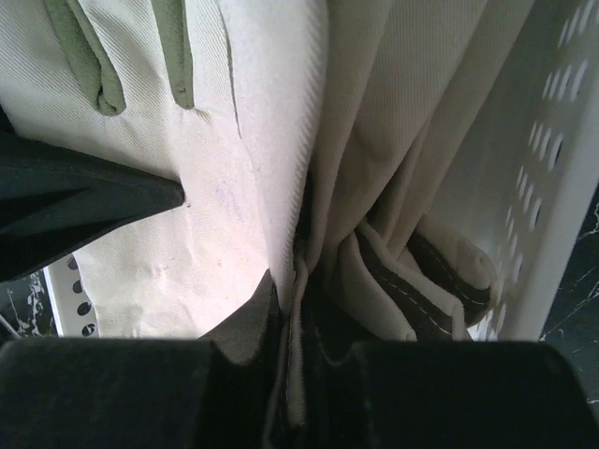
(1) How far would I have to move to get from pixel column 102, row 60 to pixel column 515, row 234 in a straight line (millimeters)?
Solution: about 166 millimeters
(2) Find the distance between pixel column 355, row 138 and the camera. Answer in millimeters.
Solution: about 108 millimeters
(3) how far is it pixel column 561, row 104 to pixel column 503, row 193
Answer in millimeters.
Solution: about 38 millimeters
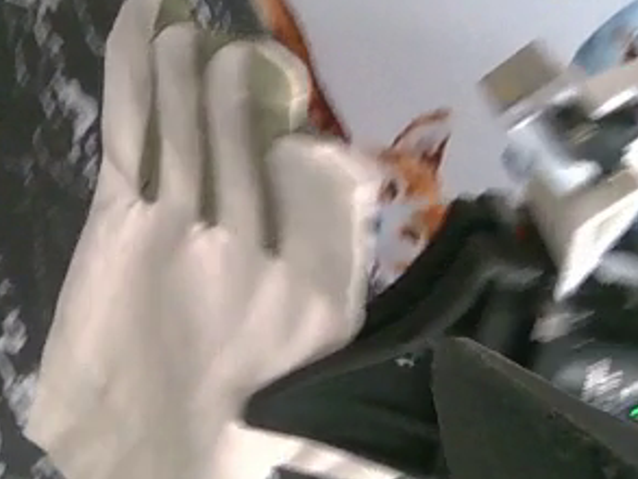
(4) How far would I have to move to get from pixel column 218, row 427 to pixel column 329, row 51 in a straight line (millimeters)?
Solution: about 556 millimeters
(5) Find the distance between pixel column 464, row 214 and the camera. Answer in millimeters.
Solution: about 321 millimeters
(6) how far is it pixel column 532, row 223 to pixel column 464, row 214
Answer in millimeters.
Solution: about 23 millimeters
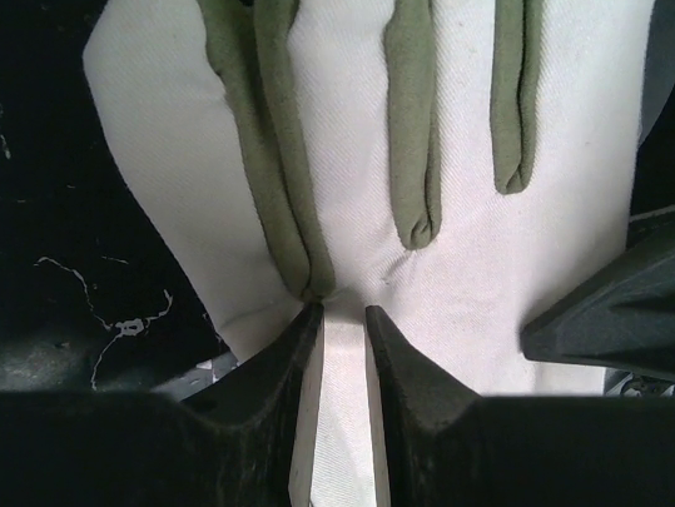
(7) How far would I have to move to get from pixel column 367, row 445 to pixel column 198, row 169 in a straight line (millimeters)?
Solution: about 116 millimeters
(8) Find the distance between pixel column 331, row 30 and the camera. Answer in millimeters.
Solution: about 97 millimeters
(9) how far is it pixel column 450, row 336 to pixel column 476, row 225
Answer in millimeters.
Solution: about 40 millimeters
